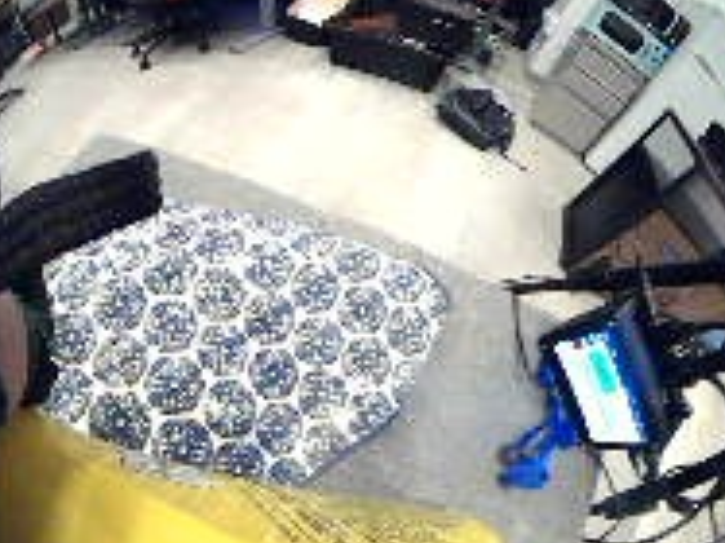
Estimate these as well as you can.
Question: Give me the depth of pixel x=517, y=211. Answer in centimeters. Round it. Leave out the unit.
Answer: 112

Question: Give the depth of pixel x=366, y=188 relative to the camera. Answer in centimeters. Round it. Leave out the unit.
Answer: 102

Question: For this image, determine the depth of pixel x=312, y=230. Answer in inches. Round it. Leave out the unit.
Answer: 9

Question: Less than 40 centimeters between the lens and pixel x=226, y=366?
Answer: Yes.

